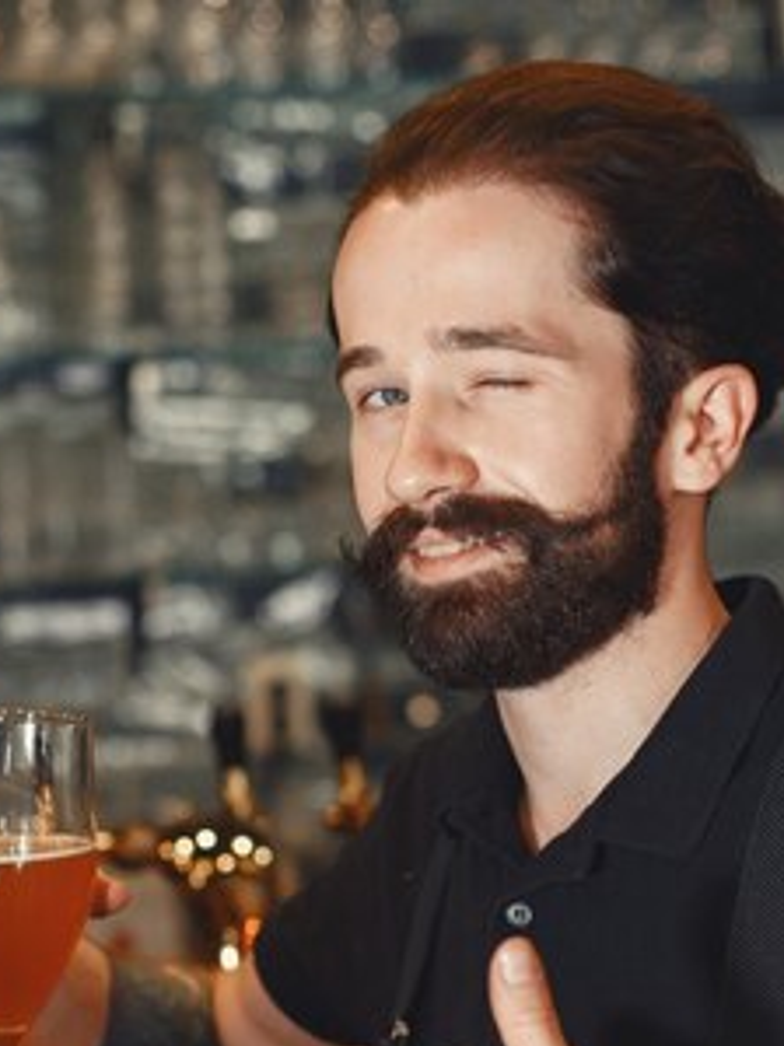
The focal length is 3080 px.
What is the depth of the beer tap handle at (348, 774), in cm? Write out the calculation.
Edges: (342, 698), (352, 834)
True span ≈ 14.3 cm
Apparent span = sqrt((352 - 342)^2 + (834 - 698)^2) = 136 px
Depth = focal length * true span / apparent span = 3080 * 14.3 / 136 = 323.9 cm
